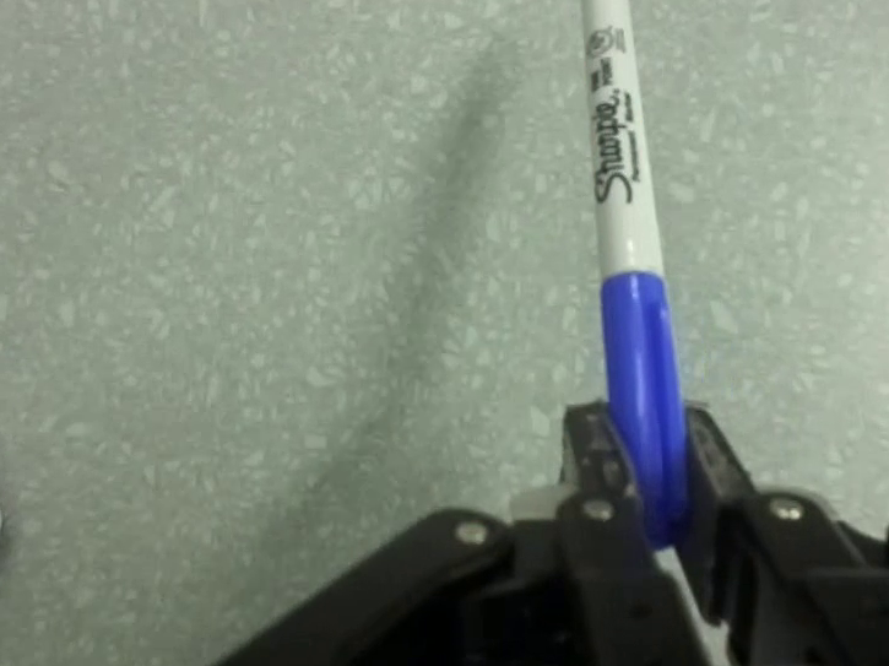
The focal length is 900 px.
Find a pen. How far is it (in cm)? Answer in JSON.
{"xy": [638, 326], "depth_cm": 16.4}
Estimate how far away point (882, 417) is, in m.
0.238
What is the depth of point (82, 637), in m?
0.265
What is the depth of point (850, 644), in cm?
9.2
